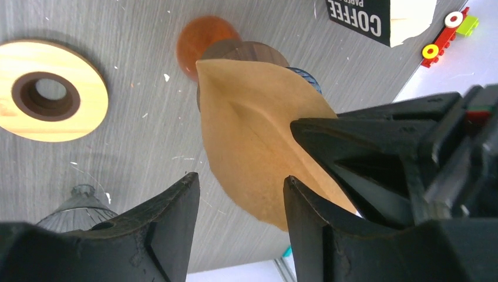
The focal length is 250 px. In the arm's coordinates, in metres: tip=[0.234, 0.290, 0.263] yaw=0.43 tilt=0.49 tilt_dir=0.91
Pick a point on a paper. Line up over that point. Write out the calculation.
Paper: pixel (256, 96)
Where the gripper would land: (240, 174)
Error right in the picture ~ 0.017 m
Error up in the picture ~ 0.040 m
Picture right, in the arm's axes = (cos(yaw), sin(yaw)) = (cos(0.43), sin(0.43)) = (0.909, 0.417)
Picture up, in the arm's axes = (-sin(yaw), cos(yaw)) = (-0.417, 0.909)
Move = error right * picture right + error up * picture up = 0.017 * (0.909, 0.417) + 0.040 * (-0.417, 0.909) = (-0.001, 0.043) m
New position = tip + move = (0.234, 0.290) + (-0.001, 0.043) = (0.233, 0.333) m
Distance to move = sqrt((-0.001)**2 + 0.043**2) = 0.043 m
Lined up already (within 0.02 m)? 0.043 >= 0.02, so no
